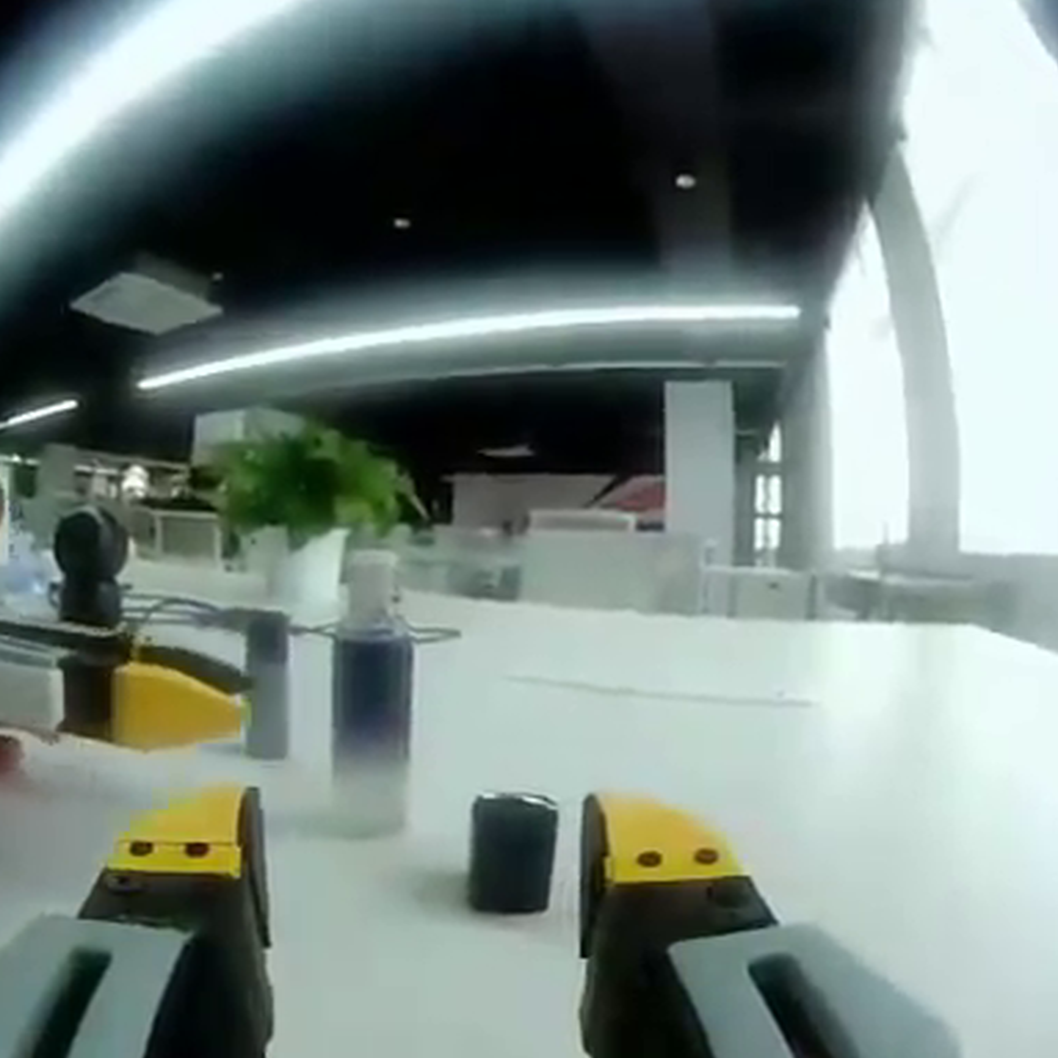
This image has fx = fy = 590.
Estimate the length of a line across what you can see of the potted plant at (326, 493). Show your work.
Actual size ≈ 28.7 cm
Edge pixels: (243, 543), (385, 458)
Apparent size = √((385 − 243)² + (543 − 458)²) = 165 px
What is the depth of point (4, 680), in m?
0.151
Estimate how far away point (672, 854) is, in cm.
7.7
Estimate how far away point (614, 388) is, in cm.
476.1
